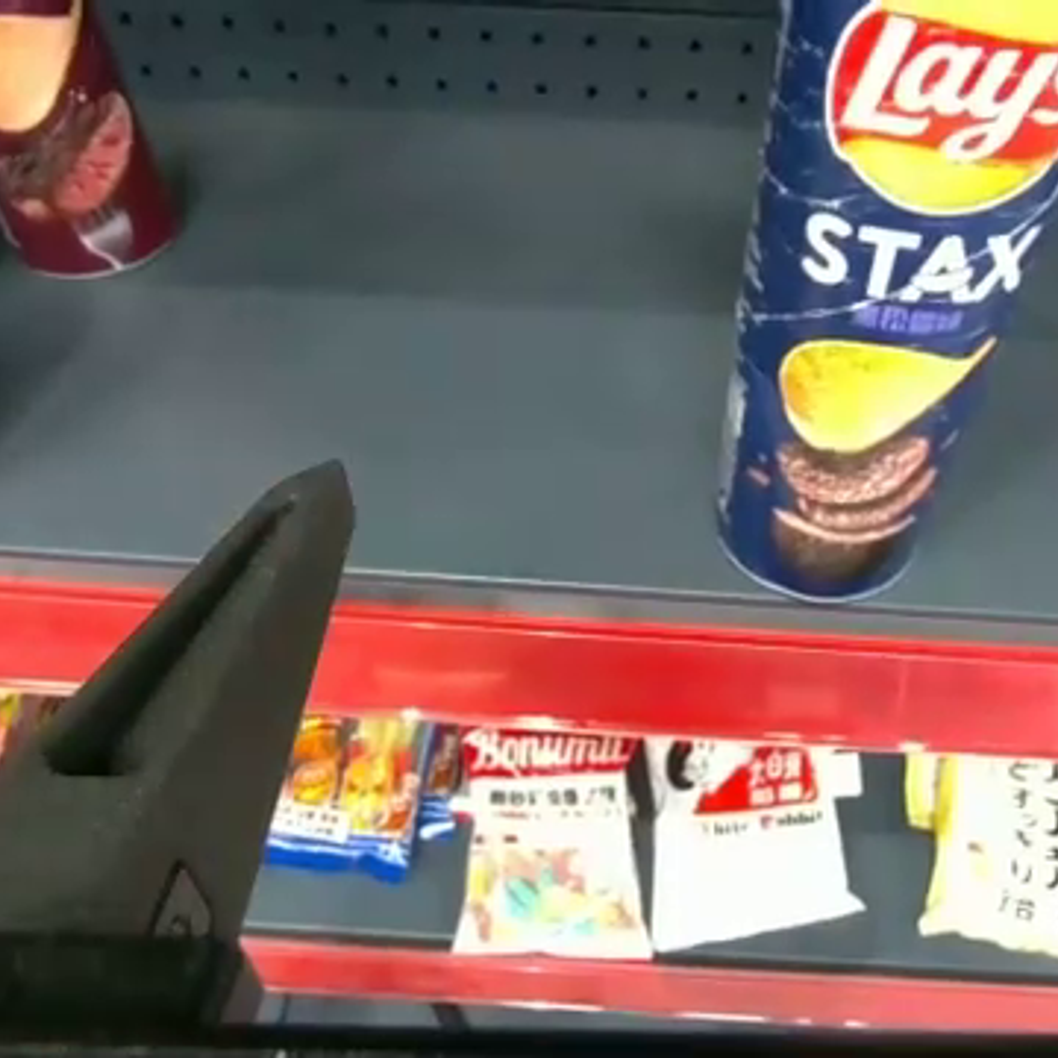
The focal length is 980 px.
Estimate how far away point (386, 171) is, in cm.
46.1
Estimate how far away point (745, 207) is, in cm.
44.5
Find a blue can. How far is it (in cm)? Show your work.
Position in the image: (912, 295)
Endpoints: (746, 267), (1010, 307)
Span in the image = √((1010 - 746)² + (307 - 267)²) = 267 px
Physical span ≈ 6.1 cm
Distance = focal length × physical span / span in the image = 980 × 6.1 / 267 = 22.4 cm
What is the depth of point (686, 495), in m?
0.33
